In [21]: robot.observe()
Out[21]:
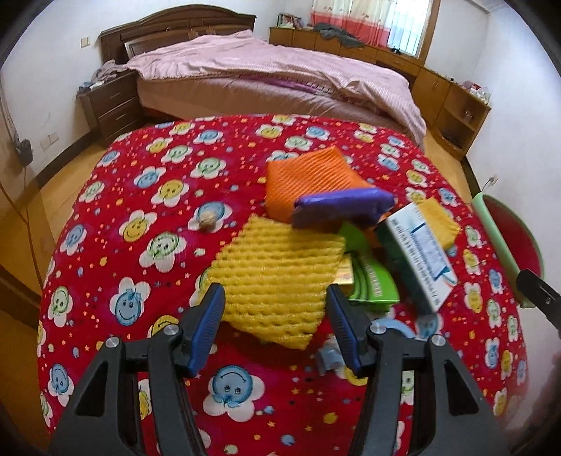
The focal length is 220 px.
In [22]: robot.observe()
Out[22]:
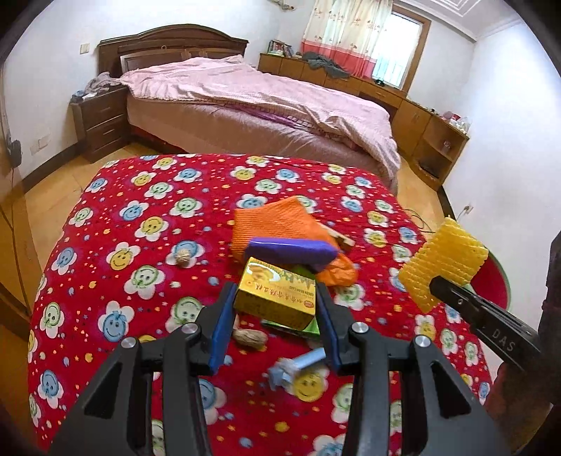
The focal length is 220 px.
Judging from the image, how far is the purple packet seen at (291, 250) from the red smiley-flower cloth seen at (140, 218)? Roughly 19.2cm.
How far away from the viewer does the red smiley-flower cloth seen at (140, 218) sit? Roughly 22.7cm.
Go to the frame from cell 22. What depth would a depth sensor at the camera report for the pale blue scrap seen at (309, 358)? Roughly 14.5cm.
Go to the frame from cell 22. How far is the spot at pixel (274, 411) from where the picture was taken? Roughly 12.2cm.
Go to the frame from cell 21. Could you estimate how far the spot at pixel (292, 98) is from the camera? Roughly 78.5cm.
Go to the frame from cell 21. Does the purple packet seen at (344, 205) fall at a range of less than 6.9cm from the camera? No.
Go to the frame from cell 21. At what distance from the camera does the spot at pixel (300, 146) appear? Roughly 26.9cm.
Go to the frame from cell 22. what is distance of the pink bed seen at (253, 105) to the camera Roughly 90.7cm.
